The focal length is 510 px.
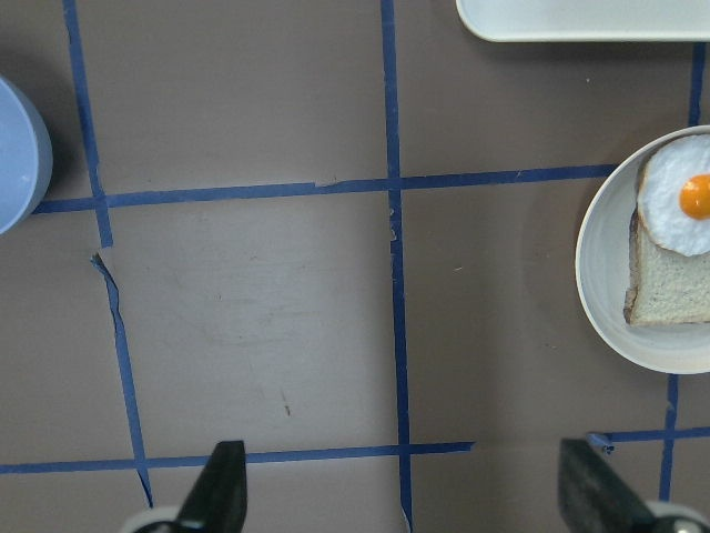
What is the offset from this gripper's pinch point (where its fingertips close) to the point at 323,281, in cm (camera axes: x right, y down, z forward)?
(-4.2, -4.7, 27.5)

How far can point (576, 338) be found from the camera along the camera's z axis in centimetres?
44.6

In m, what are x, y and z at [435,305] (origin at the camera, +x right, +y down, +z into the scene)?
(0.066, 0.032, 0.440)

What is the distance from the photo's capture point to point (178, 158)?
414 mm

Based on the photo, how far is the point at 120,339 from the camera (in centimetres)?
44.5

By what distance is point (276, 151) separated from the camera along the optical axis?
0.413 meters

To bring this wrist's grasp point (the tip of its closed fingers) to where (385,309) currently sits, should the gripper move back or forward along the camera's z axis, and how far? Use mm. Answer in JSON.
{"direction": "forward", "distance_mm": 280}

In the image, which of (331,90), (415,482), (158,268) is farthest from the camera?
(415,482)

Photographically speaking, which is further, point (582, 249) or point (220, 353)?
point (220, 353)

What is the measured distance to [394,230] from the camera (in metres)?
0.426

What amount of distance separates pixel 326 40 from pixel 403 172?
0.117m

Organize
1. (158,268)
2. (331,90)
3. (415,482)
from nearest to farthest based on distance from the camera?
(331,90)
(158,268)
(415,482)

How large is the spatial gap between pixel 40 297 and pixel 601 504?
17.98 inches

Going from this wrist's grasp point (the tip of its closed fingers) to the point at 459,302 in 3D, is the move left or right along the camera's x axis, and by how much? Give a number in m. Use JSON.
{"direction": "right", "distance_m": 0.075}

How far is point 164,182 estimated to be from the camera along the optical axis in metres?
0.418

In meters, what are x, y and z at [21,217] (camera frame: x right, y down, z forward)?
(-0.243, -0.037, 0.372)

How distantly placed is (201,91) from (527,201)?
0.903 ft

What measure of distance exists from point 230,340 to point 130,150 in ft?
0.576

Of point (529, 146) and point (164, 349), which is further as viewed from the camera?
point (164, 349)

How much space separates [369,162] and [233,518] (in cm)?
32.3

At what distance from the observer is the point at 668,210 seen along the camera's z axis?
395 mm

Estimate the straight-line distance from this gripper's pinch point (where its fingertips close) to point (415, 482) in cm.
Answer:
34.6

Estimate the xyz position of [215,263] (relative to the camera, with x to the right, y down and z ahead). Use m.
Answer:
(-0.119, -0.004, 0.432)

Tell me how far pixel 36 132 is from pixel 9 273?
0.138 metres

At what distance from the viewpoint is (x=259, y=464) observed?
18.53 inches

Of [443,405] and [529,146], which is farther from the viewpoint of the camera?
[443,405]

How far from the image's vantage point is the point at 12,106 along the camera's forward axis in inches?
15.39
